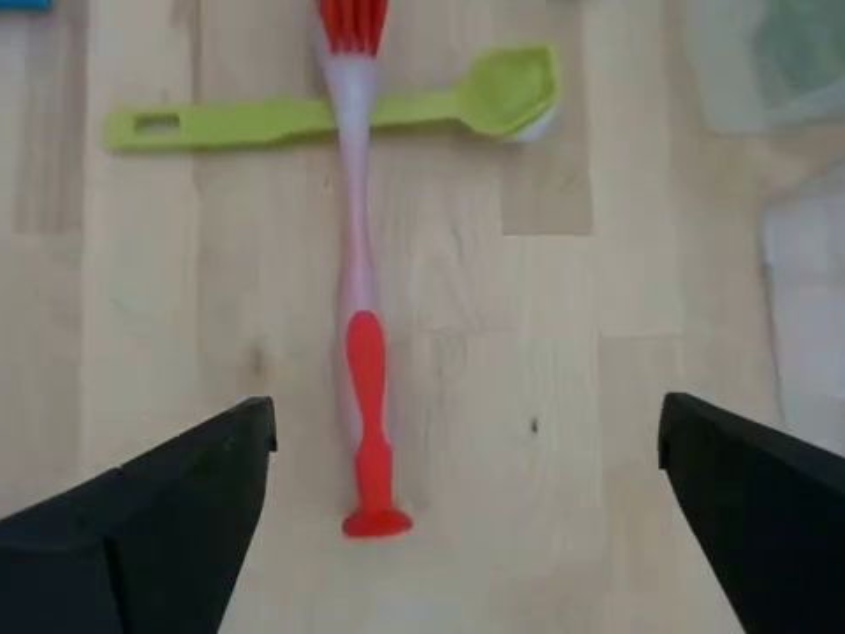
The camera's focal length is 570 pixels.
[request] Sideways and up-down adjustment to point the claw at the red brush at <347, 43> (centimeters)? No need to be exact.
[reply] Left 4 cm, up 8 cm
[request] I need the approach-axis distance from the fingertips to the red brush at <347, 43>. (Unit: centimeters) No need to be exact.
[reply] Approximately 16 cm
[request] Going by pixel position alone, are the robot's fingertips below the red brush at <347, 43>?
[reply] Yes
